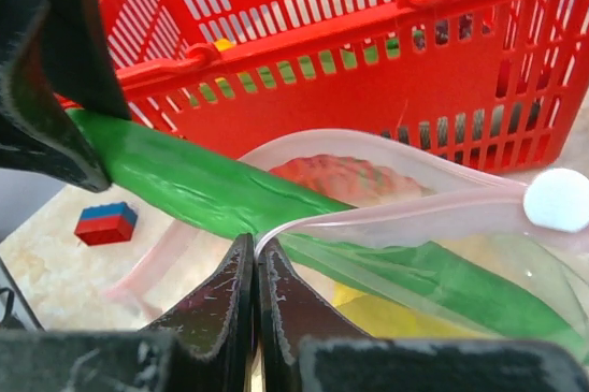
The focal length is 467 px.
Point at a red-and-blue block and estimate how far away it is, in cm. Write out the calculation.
Pixel: (106, 224)
Edge pixels: (76, 227), (137, 220)
Span in the image = √((137 − 76)² + (227 − 220)²) = 61 px
Physical span ≈ 7.4 cm
Depth = focal length × physical span ÷ span in the image = 467 × 7.4 ÷ 61 = 56.7 cm
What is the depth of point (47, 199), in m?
0.752
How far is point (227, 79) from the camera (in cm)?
35.0
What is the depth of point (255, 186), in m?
0.190
